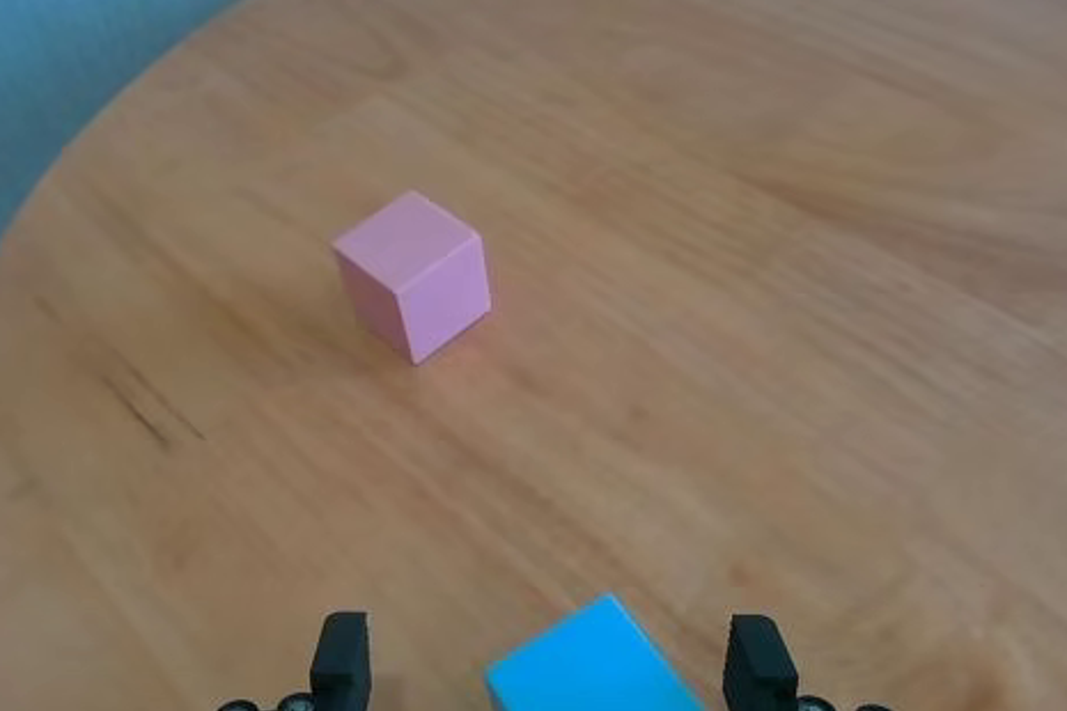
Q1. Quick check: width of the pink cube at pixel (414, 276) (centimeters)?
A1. 4.3 centimeters

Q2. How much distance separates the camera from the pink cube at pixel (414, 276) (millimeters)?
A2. 239 millimeters

